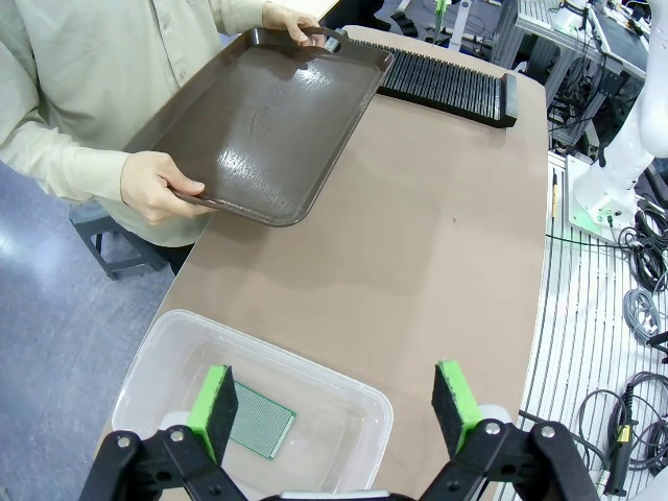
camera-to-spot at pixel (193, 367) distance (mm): 527
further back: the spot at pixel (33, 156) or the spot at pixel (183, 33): spot at pixel (183, 33)
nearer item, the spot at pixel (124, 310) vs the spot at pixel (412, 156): spot at pixel (412, 156)
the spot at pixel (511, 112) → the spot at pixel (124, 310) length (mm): 1604
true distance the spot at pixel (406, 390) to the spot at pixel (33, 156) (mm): 625
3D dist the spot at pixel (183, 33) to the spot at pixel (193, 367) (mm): 519
